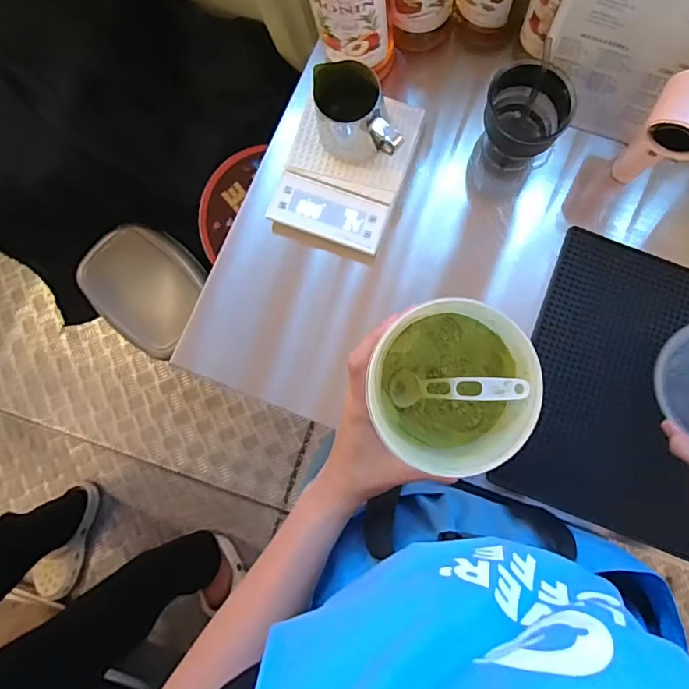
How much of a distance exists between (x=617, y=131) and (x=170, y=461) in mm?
1291

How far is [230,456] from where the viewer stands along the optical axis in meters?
1.40

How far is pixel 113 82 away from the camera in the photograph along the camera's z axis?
77.9 cm

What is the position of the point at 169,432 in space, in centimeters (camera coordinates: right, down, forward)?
(-43.3, 20.8, 140.9)

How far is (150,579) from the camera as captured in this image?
118.5 centimetres

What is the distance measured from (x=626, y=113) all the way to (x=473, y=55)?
0.23 meters

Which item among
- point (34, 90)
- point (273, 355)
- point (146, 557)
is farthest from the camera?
point (273, 355)

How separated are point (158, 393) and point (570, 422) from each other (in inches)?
43.31

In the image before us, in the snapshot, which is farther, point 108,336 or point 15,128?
point 108,336

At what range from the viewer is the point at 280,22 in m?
0.80

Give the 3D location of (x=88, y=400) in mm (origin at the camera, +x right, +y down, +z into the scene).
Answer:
(-637, 121, 1417)

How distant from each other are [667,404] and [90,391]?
1352mm

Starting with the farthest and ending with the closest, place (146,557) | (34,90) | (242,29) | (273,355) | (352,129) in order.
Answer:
(273,355) → (146,557) → (242,29) → (34,90) → (352,129)

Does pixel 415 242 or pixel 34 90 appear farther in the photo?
pixel 415 242

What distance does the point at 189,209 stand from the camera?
0.96 m

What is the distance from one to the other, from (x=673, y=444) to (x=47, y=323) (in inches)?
57.63

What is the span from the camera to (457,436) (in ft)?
1.49

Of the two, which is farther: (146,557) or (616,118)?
(146,557)

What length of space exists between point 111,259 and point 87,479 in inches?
25.47

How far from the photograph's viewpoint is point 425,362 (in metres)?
0.47

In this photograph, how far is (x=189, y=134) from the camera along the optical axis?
87.0 cm

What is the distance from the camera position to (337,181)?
0.54 metres

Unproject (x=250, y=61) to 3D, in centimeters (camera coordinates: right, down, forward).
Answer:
(-19.4, -59.9, 98.2)
